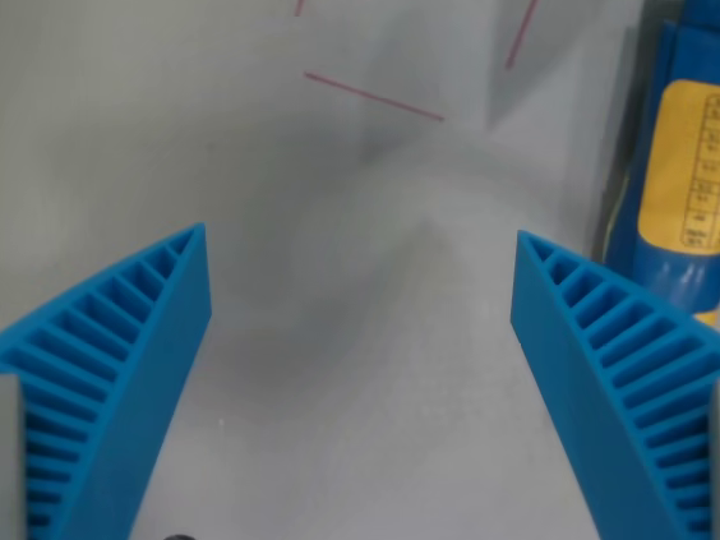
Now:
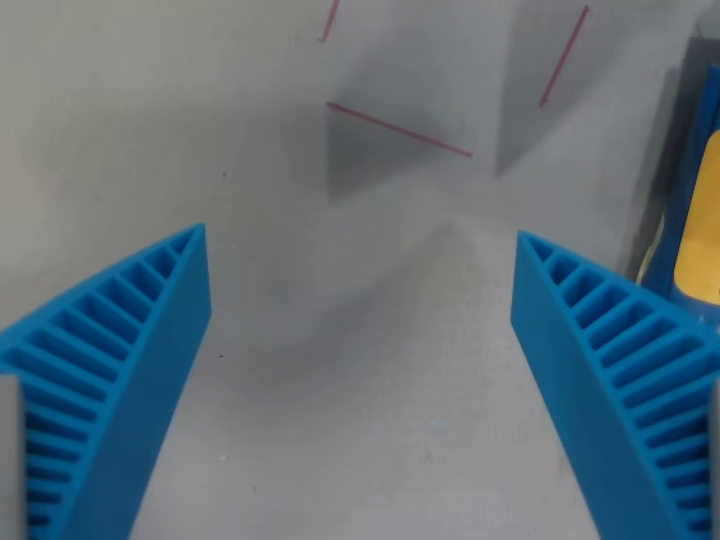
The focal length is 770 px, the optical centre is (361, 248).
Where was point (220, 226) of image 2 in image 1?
[207, 197]
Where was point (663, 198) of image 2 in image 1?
[628, 154]
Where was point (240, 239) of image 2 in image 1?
[227, 208]
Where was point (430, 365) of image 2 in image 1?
[414, 325]
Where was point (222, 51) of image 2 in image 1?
[201, 28]
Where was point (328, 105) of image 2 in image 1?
[308, 76]
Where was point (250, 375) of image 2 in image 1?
[243, 340]
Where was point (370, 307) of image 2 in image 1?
[354, 270]
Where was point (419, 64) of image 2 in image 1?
[388, 33]
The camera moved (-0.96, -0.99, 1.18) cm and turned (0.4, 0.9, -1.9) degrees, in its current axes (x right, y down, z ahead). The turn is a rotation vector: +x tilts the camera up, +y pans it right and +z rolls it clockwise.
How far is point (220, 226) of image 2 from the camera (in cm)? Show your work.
Match in image 1: (207, 197)
Lens distortion: small
With the camera's turn undone = (207, 197) rotated by (-0.4, -0.9, 1.9) degrees = (196, 197)
Shift in y = 197 - 226 = -29 px
Pixels from centre = 197 - 248 = -51 px
Depth = (focal length * move down - pixels from centre * move ahead) / shift = (770 * (-0.99) - (-51) * 1.18) / (-29) = (-762.3 - (-60.18)) / (-29) = -702.12 / (-29) = 24.2 cm
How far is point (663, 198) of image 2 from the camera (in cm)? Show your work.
Match in image 1: (628, 154)
Lens distortion: small
With the camera's turn undone = (628, 154) rotated by (-0.4, -0.9, 1.9) degrees = (617, 169)
Shift in x = 617 - 663 = -46 px
Pixels from centre = 617 - 361 = 256 px
Depth = (focal length * move right - pixels from centre * move ahead) / shift = (770 * (-0.96) - 256 * 1.18) / (-46) = (-739.2 - 302.08) / (-46) = -1041.28 / (-46) = 22.6 cm
